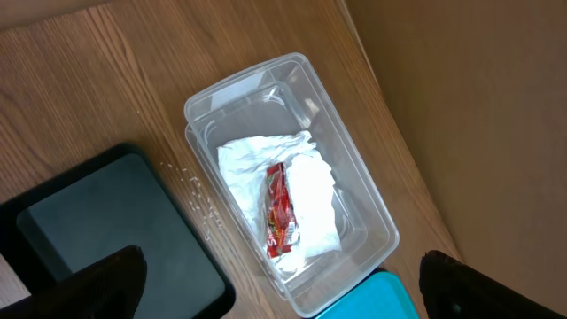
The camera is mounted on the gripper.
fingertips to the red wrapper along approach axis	10.3 inches
